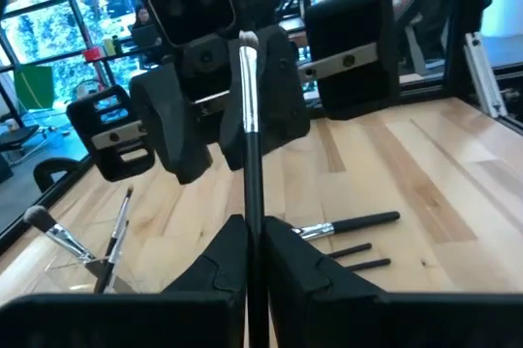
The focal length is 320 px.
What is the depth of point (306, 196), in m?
0.414
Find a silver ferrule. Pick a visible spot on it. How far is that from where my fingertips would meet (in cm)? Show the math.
Where the fingertips would meet: pixel (255, 232), depth ~ 11.0 cm
Silver ferrule: pixel (57, 233), depth ~ 28.6 cm
Forward = object depth - fingertip depth = 28.6 - 11.0 = 17.6 cm
Right of the fingertips ~ -16.5 cm
Down from the fingertips ~ 3.2 cm
Distance = sqrt(forward**2 + right**2 + down**2) = sqrt(17.6**2 + (-16.5)**2 + 3.2**2) = 24.3 cm
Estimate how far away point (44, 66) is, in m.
4.003
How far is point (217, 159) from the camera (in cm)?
57.9
